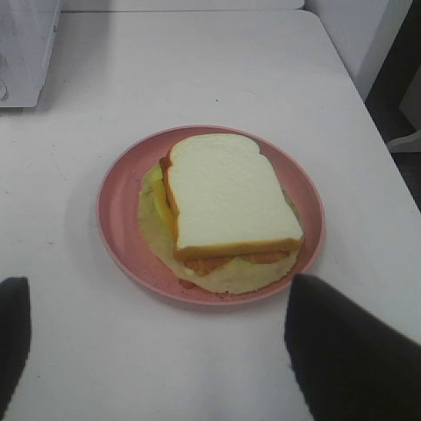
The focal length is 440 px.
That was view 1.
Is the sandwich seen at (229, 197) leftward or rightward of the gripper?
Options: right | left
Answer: right
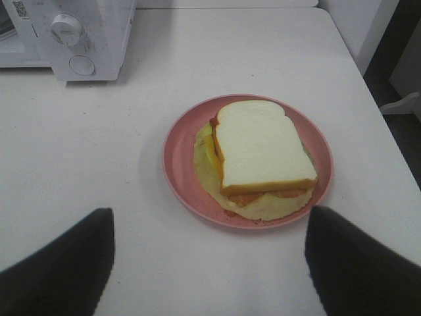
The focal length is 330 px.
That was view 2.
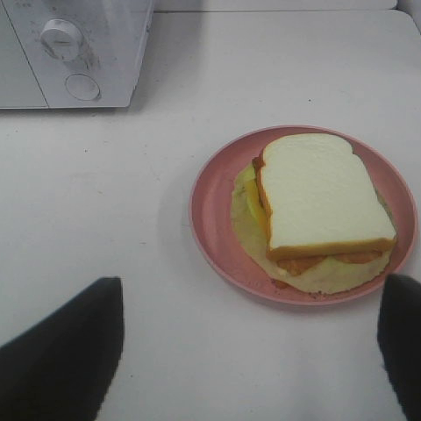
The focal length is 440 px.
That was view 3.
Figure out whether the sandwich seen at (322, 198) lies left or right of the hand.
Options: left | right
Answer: right
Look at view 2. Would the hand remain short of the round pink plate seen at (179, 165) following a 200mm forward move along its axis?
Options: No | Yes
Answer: Yes
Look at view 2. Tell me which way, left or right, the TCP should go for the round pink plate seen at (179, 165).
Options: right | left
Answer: left
